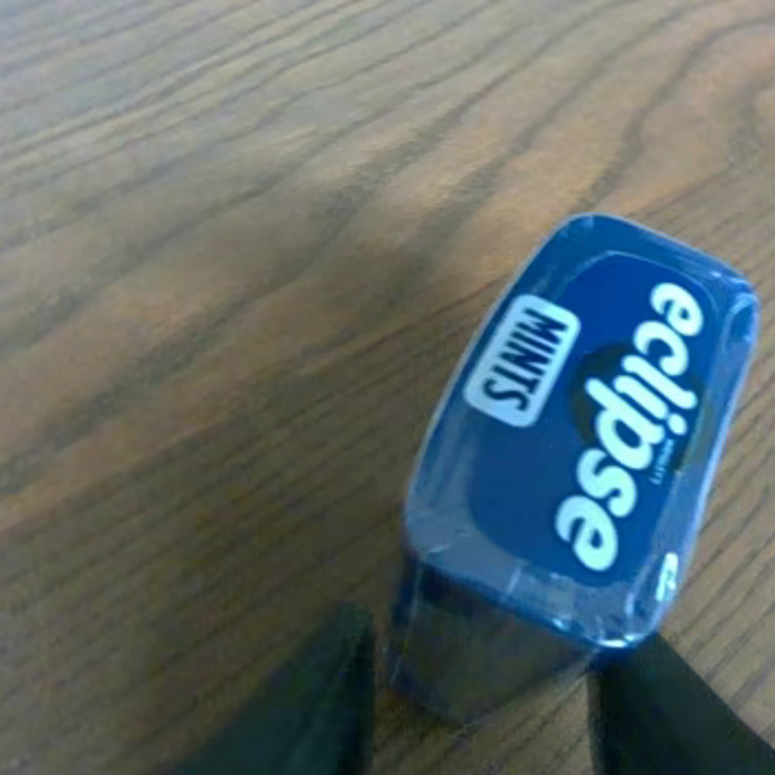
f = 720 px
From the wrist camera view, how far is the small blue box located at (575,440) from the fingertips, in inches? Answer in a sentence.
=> The small blue box lies roughly 2.0 in from the fingertips.
